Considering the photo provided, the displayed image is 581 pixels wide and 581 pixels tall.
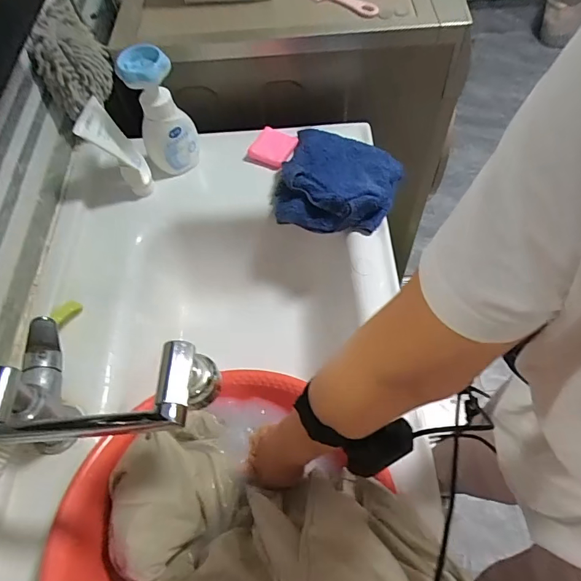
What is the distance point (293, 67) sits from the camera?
0.739 meters

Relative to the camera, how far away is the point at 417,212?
1071 millimetres

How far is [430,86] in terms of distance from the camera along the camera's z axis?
77.8 centimetres

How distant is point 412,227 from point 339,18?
539mm

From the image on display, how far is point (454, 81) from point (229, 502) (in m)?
0.770

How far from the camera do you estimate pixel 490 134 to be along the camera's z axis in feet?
5.671

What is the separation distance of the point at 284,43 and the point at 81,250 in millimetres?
462

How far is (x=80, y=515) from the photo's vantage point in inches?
18.50

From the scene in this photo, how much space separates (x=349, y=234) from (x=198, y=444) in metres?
0.363

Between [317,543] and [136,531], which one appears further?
[136,531]

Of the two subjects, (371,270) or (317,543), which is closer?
(317,543)

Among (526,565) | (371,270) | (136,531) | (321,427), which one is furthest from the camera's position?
(526,565)

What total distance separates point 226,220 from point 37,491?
43.1 centimetres

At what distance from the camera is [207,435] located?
0.574m

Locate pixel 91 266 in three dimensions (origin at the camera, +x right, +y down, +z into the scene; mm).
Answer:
(-310, -38, 677)

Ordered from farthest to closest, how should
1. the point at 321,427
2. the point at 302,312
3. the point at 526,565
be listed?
1. the point at 526,565
2. the point at 302,312
3. the point at 321,427

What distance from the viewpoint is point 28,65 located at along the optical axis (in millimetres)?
630

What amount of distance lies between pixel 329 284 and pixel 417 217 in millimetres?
490

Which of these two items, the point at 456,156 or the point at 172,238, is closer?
the point at 172,238

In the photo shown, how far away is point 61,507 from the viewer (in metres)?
0.458

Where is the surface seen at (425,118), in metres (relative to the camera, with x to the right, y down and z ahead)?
(0.256, -0.326, 0.824)

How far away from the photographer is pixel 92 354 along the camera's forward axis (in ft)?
2.307

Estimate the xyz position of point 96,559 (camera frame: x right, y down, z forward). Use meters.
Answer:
(-0.209, 0.289, 0.468)
